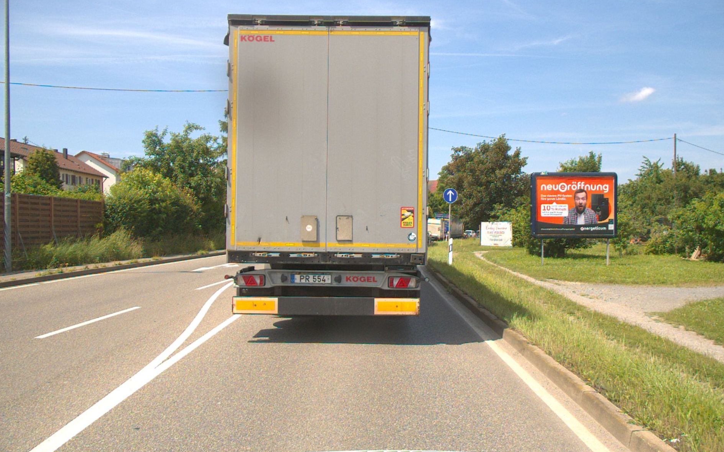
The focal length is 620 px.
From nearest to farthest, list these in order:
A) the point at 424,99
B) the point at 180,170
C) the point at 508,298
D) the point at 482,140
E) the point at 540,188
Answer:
the point at 424,99 → the point at 508,298 → the point at 540,188 → the point at 180,170 → the point at 482,140

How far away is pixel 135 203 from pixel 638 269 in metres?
20.2

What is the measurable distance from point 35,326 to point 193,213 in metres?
20.5

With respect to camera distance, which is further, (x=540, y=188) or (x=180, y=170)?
(x=180, y=170)

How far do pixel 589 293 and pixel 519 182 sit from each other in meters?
33.6

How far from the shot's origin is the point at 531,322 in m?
8.06

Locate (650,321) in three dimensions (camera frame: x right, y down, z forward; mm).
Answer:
(5849, 1849, 12469)

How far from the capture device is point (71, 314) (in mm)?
10035

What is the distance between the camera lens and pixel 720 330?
11.1 m

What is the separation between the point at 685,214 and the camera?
30.8 meters

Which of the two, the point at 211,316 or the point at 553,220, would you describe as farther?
the point at 553,220

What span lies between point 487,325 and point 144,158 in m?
26.9

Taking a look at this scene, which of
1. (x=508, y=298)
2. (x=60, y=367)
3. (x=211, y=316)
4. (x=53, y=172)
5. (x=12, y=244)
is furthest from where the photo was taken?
(x=53, y=172)

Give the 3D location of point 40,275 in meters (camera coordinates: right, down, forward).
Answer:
(-7.87, 1.14, 15.20)

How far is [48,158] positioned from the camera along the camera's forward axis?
195ft

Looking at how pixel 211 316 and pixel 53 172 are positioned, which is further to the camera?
pixel 53 172

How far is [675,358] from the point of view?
29.5ft

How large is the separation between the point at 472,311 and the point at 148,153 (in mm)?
24839

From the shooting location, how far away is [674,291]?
19136mm

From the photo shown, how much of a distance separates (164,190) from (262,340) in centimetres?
1958

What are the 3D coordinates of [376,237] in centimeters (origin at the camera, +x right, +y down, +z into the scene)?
(19, 14, 794)

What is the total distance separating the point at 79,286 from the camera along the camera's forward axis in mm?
14076

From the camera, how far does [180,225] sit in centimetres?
2829
